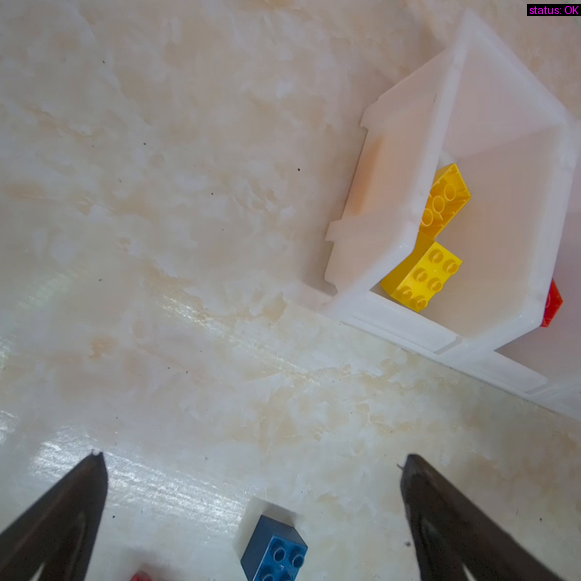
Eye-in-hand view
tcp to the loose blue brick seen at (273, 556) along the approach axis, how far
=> 5.3 cm
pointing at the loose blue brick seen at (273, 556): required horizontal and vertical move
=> 1.4 cm to the right; 15.2 cm down
